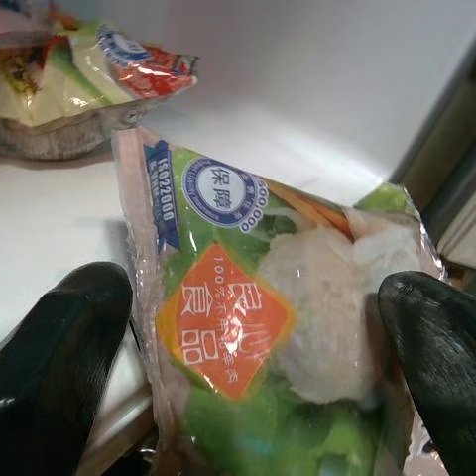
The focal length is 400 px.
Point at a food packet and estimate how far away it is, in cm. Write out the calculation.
Pixel: (49, 101)
Edges: (42, 47), (66, 157)
Size in pixels = √((66 − 42)² + (157 − 47)²) = 113 px
True size ≈ 4.0 cm
Depth = focal length × true size / size in pixels = 400 × 4.0 / 113 = 14.2 cm
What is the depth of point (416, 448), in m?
0.098
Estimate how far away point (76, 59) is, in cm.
14.5
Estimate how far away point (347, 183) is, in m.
0.223
